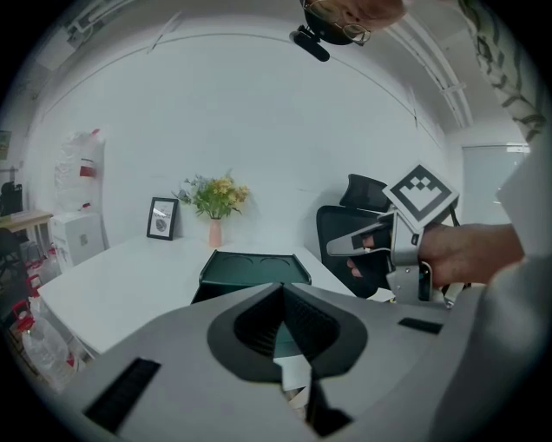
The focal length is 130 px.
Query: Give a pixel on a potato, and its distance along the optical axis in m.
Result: There isn't a potato in this view.
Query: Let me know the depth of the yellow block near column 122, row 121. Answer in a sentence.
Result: I can't tell, because I don't see any yellow block.
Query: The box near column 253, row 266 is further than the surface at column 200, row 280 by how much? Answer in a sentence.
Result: The distance from the camera to the box near column 253, row 266 minus the distance to the surface at column 200, row 280 comes out to 0.094 m.
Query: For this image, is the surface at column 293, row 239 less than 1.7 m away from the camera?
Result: yep
